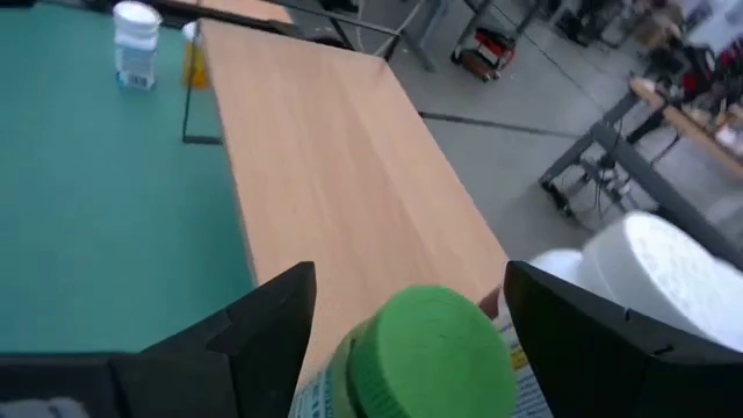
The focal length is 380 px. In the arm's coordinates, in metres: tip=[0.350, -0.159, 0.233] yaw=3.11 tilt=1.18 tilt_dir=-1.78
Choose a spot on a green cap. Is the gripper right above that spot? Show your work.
Green cap: at (430, 350)
Spot straight below the gripper: (400, 285)
Error right in the image ≈ 0.009 m
Error up in the image ≈ -0.018 m
Image right, in the arm's axes = (cos(yaw), sin(yaw)) = (cos(3.11), sin(3.11)) = (-1.000, 0.032)
Image up, in the arm's axes = (-sin(yaw), cos(yaw)) = (-0.032, -1.000)
Move = error right × image right + error up × image up = 0.009 × (-1.000, 0.032) + (-0.018) × (-0.032, -1.000) = (-0.008, 0.018) m
New position = tip + move = (0.350, -0.159) + (-0.008, 0.018) = (0.342, -0.141) m
Length of the move = √((-0.008)² + 0.018²) = 0.01970 m
Lined up (within 0.02 m)? 0.01970 < 0.02, so yes
